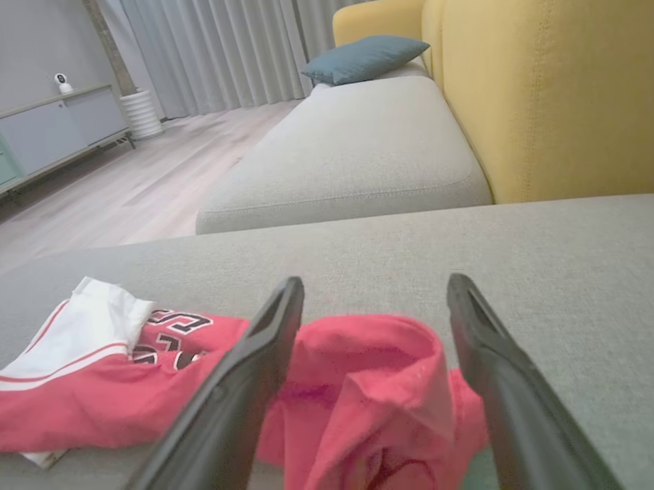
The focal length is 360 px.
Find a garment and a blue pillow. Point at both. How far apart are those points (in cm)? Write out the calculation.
Garment: pixel (374, 420), depth: about 13.2 cm
Blue pillow: pixel (358, 61), depth: about 154.4 cm
Difference across the image: about 91.9 cm
Depth difference = 154.4 - 13.2 = 141.2 cm
Total distance = sqrt(difference across the image^2 + depth difference^2) = sqrt(91.9^2 + 141.2^2) = 168.5 cm
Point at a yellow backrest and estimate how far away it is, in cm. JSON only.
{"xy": [596, 64], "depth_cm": 42.4}
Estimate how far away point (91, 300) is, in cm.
32.2
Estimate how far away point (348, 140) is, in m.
0.770
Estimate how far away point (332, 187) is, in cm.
63.5
